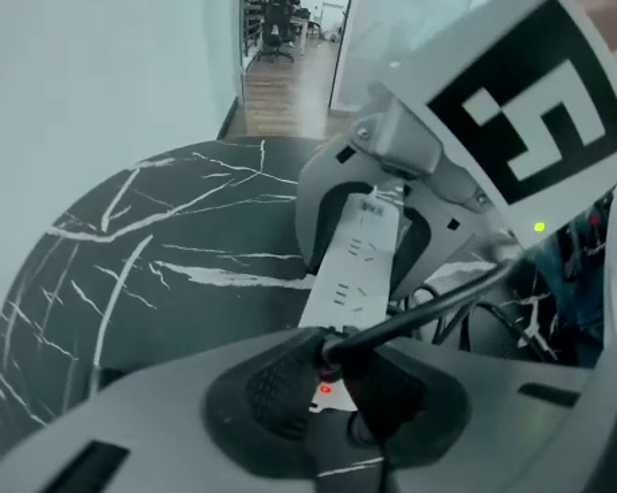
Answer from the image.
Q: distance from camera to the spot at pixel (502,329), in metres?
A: 0.16m.
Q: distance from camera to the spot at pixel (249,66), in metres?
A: 2.40m.
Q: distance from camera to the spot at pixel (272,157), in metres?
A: 0.25m.
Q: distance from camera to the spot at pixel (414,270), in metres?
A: 0.13m.
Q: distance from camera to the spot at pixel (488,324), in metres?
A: 0.16m.
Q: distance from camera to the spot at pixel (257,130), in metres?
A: 1.49m.
